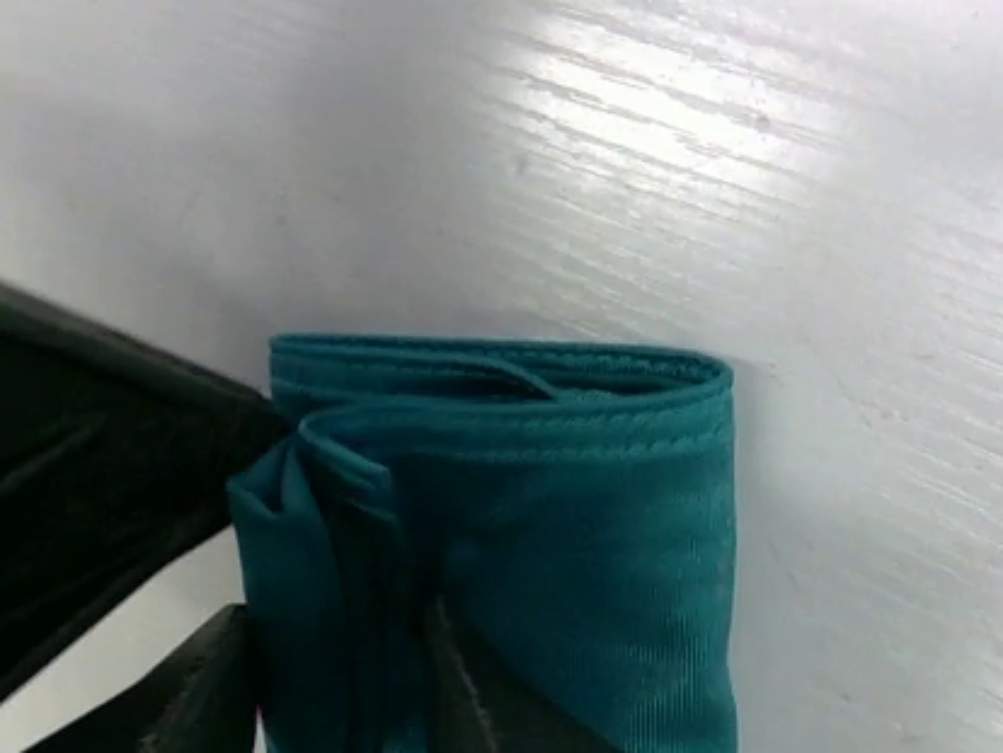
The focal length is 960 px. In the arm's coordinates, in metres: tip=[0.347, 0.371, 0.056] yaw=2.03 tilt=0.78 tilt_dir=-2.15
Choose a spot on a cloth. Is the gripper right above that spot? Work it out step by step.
Cloth: pixel (543, 485)
Where the gripper would land: (339, 622)
Gap right in the picture ≈ 0.031 m
Gap up in the picture ≈ 0.024 m
Picture right, in the arm's axes = (cos(yaw), sin(yaw)) = (cos(2.03), sin(2.03)) = (-0.443, 0.896)
Picture up, in the arm's axes = (-sin(yaw), cos(yaw)) = (-0.896, -0.443)
Move = gap right × picture right + gap up × picture up = 0.031 × (-0.443, 0.896) + 0.024 × (-0.896, -0.443) = (-0.035, 0.017) m
Target = tip + move = (0.347, 0.371) + (-0.035, 0.017) = (0.312, 0.388) m
Distance to move = √((-0.035)² + 0.017²) = 0.039 m
Lined up (within 0.02 m)? 0.039 ≥ 0.02, so no
